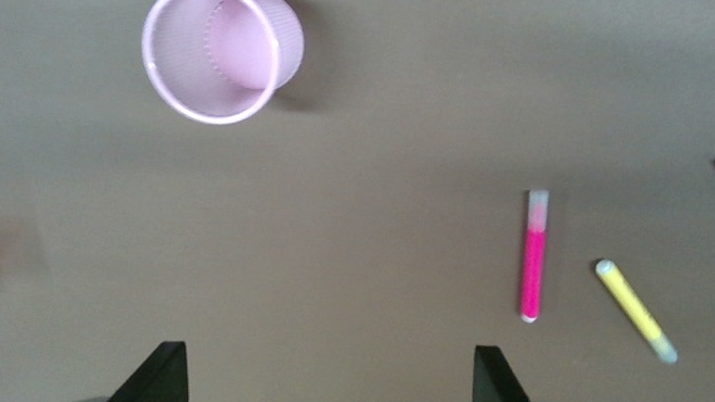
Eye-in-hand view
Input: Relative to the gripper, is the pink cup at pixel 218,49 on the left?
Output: Yep
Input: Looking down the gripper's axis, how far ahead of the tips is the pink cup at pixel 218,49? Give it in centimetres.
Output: Around 25.0cm forward.
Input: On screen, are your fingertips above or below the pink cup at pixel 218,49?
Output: The fingertips appear below the pink cup at pixel 218,49 in the image.
